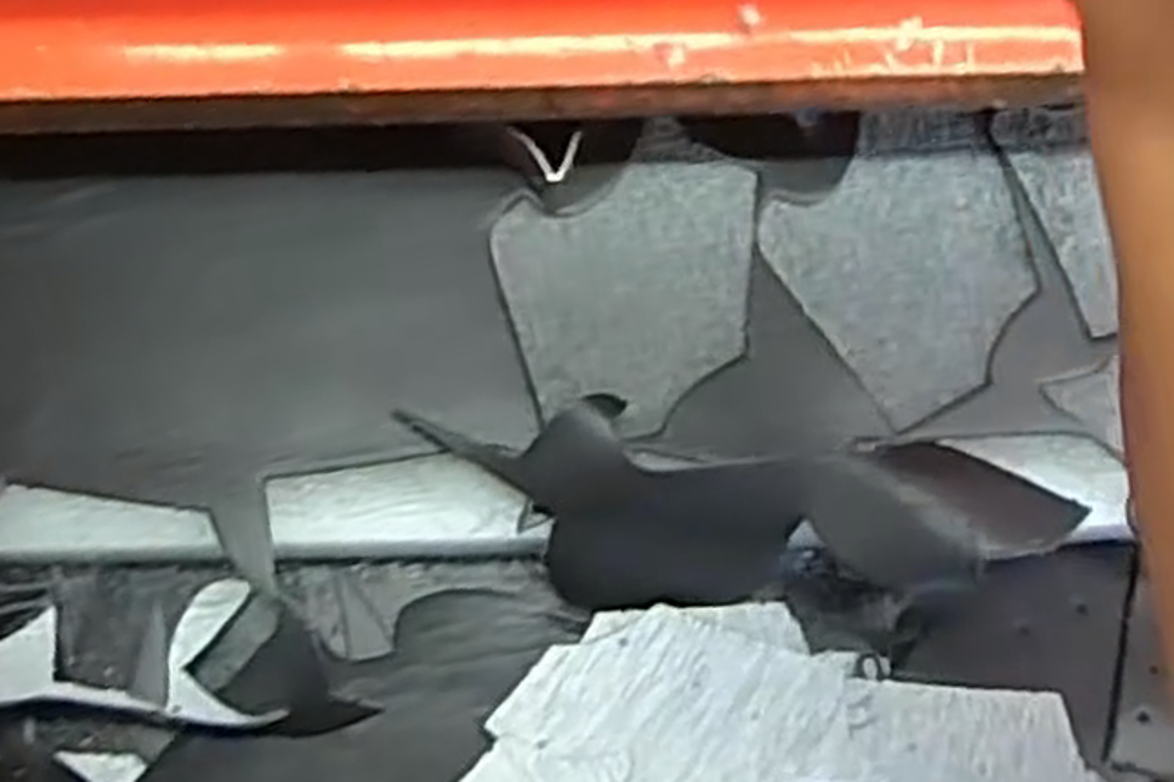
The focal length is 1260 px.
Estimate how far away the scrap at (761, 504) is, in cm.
48.7
